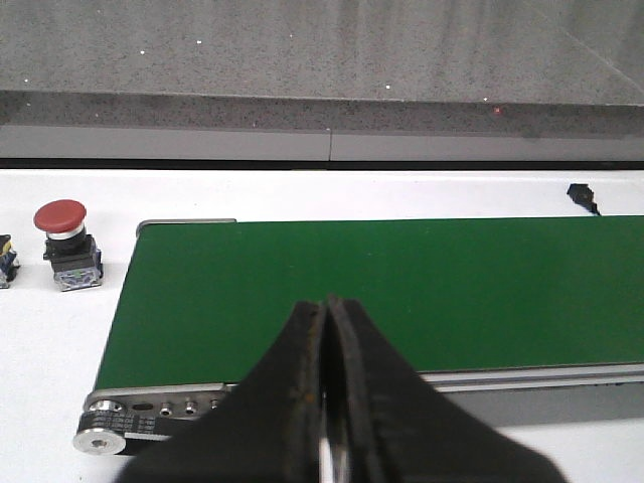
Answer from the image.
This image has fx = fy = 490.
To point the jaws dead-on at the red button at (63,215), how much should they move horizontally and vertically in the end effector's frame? 20.4 centimetres left, then 6.5 centimetres down.
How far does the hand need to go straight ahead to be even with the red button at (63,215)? 28.4 centimetres.
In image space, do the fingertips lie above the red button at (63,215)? No.
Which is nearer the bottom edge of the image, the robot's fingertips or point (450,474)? Point (450,474).
